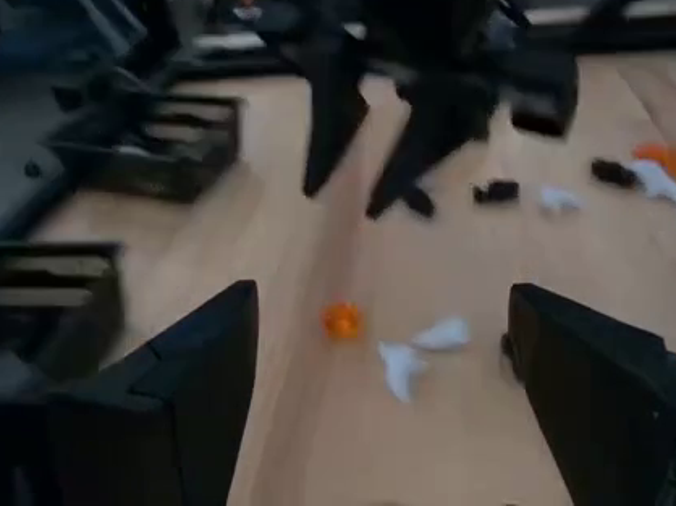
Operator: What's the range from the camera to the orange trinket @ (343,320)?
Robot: 31.2 cm
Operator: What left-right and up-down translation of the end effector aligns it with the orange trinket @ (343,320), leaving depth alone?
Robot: Left: 2.1 cm; down: 10.7 cm
